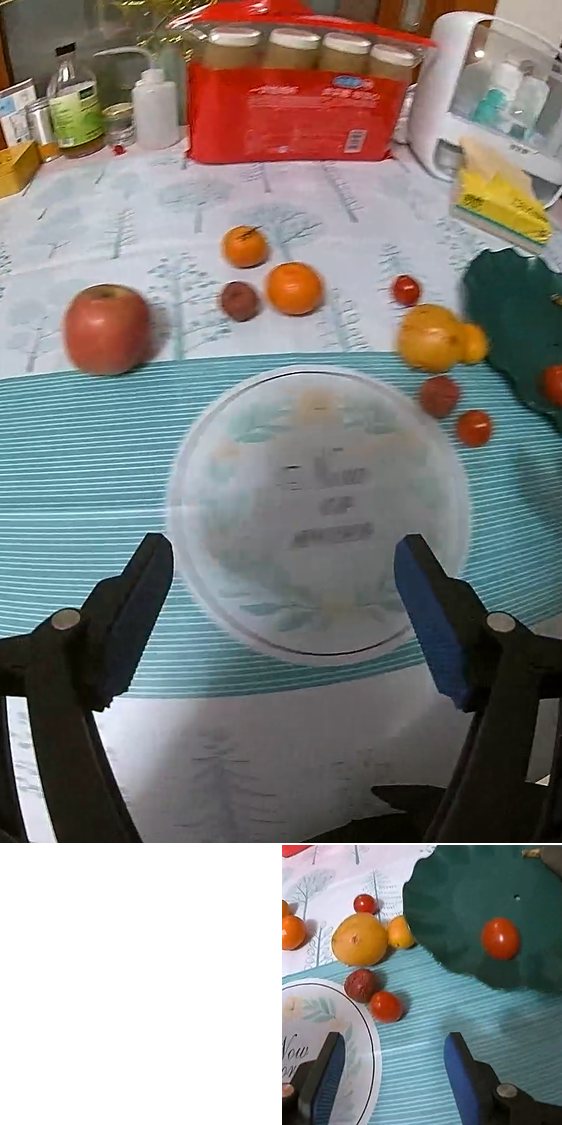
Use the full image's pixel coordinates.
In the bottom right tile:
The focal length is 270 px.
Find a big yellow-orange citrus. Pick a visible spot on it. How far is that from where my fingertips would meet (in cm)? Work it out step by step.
Where the fingertips would meet: pixel (396, 1042), depth ≈ 12.9 cm
Big yellow-orange citrus: pixel (359, 939), depth ≈ 24.2 cm
Forward = object depth − fingertip depth = 24.2 − 12.9 = 11.3 cm
Right of the fingertips ≈ -3.2 cm
Down from the fingertips ≈ -6.3 cm
Straight-line distance = √(forward² + right² + down²) = √(11.3² + (-3.2)² + (-6.3)²) = 13.3 cm
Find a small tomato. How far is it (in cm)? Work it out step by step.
Pixel: (387, 1007)
Edge pixels: (373, 995), (398, 1020)
Apparent size = √((398 − 373)² + (1020 − 995)²) = 35 px
Physical size ≈ 2.9 cm
Distance from the camera = focal length × physical size / apparent size = 270 × 2.9 / 35 = 22.4 cm
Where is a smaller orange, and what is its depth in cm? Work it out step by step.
Pixel: (400, 932)
Edge pixels: (391, 919), (405, 949)
Apparent size = √((405 − 391)² + (949 − 919)²) = 33 px
Physical size ≈ 3.2 cm
Distance from the camera = focal length × physical size / apparent size = 270 × 3.2 / 33 = 26.2 cm
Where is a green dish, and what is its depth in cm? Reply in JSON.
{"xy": [437, 911], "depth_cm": 27.2}
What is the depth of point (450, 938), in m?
0.247
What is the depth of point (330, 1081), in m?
0.093
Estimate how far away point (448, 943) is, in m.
0.241
